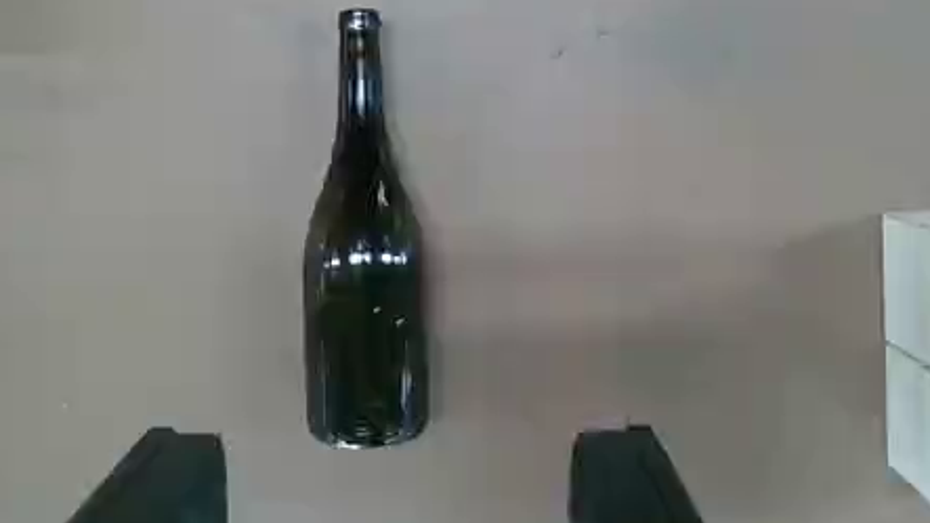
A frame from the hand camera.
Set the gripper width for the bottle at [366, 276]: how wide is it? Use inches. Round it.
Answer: approx. 3 inches
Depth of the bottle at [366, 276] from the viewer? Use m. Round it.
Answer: approx. 0.54 metres
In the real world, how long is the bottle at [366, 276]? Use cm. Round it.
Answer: approx. 30 centimetres
